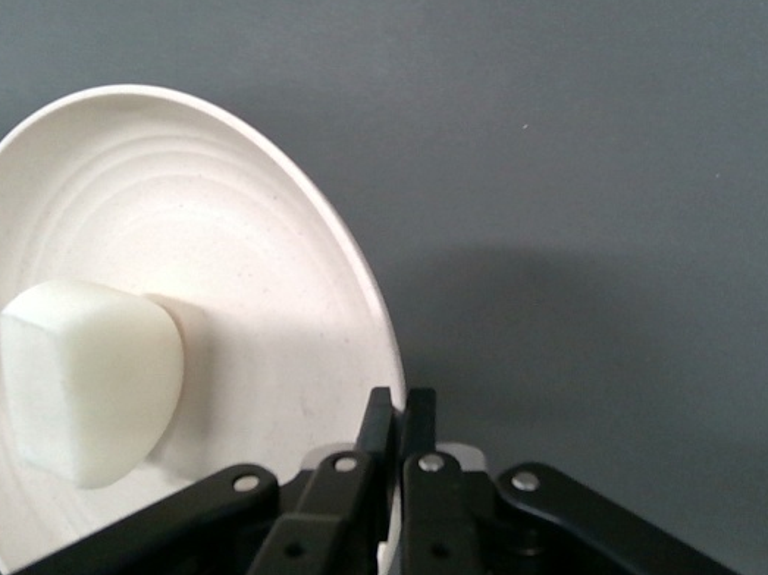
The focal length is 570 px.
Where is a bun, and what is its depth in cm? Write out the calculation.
Pixel: (87, 380)
Edge pixels: (91, 282), (91, 489)
Apparent size = 489 - 282 = 207 px
Actual size ~ 6.6 cm
Distance = focal length * actual size / apparent size = 570 * 6.6 / 207 = 18.2 cm
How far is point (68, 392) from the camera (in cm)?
17.0
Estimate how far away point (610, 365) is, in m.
0.33
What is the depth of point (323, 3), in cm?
36.8
